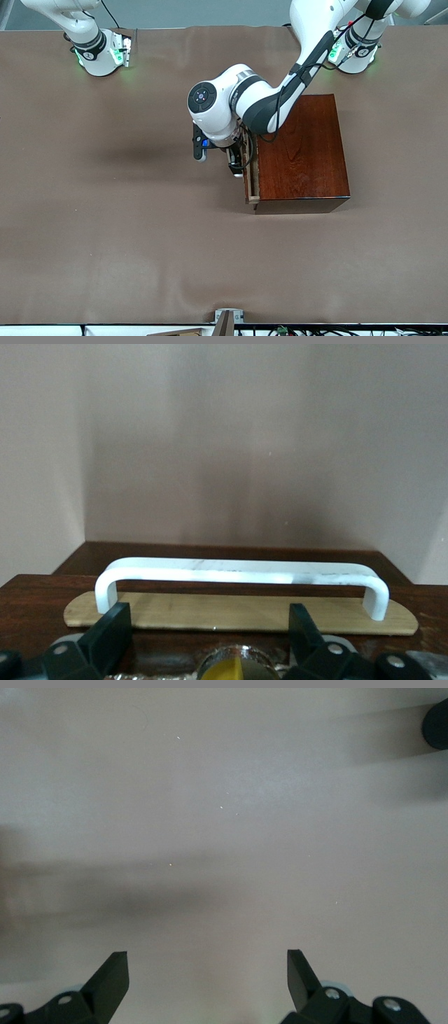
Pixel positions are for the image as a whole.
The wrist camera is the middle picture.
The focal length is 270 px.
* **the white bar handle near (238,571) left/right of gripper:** right
